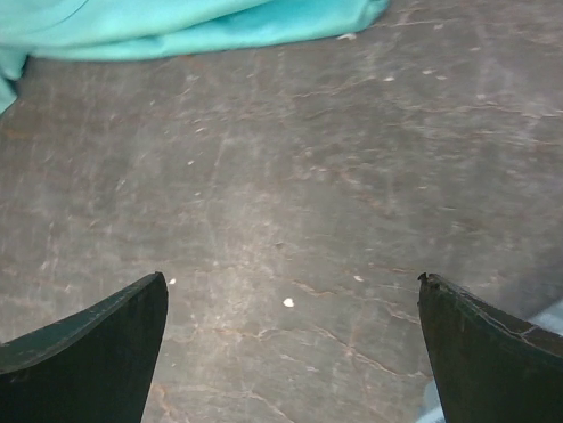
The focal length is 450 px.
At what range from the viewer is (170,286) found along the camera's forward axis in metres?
0.360

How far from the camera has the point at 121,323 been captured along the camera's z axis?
0.364 ft

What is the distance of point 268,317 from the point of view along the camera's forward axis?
335mm

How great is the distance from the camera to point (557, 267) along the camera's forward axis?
11.08 inches

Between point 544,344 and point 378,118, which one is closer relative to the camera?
point 544,344

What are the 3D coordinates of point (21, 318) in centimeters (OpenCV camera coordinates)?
(-23.4, 9.7, 40.1)

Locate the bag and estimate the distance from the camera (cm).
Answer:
[160,0], 35.4 cm

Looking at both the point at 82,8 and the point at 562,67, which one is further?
the point at 82,8

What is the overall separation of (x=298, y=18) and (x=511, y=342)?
0.986 ft

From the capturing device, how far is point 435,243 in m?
0.304

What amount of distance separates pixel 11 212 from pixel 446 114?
1.252 feet

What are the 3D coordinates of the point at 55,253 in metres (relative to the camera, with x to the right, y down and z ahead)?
(-0.199, 0.037, 0.395)

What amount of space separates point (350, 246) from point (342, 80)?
0.123 meters

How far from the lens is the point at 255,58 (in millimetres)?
352

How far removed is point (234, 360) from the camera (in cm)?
34.1

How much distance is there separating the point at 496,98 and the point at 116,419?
0.974 feet

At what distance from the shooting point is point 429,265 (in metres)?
0.305

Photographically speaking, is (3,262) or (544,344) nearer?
(544,344)
